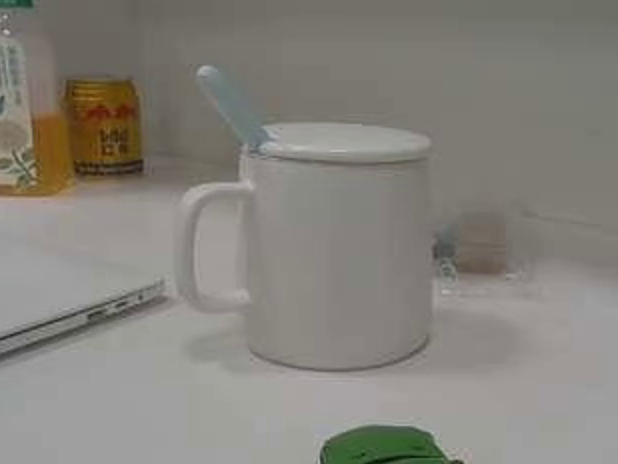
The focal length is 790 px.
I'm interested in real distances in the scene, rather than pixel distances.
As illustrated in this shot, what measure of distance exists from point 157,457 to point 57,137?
0.475 m

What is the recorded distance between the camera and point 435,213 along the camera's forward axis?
0.653 meters

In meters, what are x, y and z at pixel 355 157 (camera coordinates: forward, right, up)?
(0.318, 0.019, 0.029)

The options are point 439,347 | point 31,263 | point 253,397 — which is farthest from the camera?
point 31,263

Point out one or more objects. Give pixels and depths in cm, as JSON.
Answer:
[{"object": "white lidded mug", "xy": [321, 251], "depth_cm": 32.8}]

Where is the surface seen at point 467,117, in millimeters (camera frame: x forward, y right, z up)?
(642, 129, 93)

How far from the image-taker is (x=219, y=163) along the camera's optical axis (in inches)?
33.12

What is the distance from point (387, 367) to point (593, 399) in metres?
0.090

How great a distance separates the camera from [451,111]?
652 millimetres

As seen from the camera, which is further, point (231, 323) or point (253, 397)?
point (231, 323)

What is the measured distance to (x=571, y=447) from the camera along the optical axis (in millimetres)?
272

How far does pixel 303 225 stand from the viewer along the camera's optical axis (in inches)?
12.87

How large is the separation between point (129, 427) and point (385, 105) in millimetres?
460

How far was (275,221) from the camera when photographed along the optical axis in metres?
0.331

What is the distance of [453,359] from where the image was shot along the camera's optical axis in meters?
0.349

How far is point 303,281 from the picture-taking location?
332 millimetres

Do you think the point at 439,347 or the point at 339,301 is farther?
the point at 439,347

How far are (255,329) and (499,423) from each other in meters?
0.118
